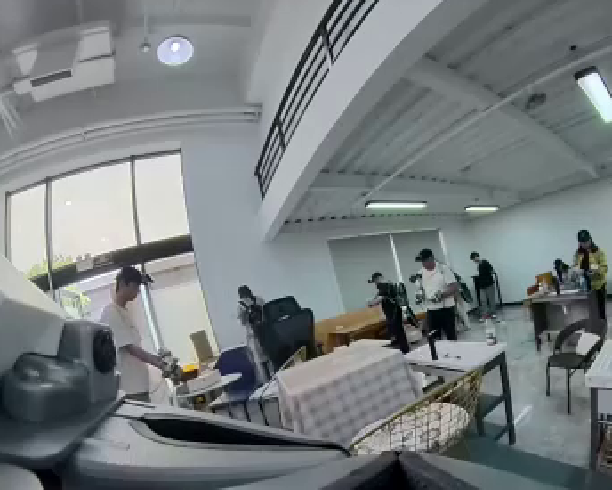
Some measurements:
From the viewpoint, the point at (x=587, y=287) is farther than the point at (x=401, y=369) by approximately 0.84 metres.
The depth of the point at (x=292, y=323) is 2.34 metres.
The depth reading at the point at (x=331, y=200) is 4.69 metres.
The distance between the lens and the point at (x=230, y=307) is 4.69 metres.
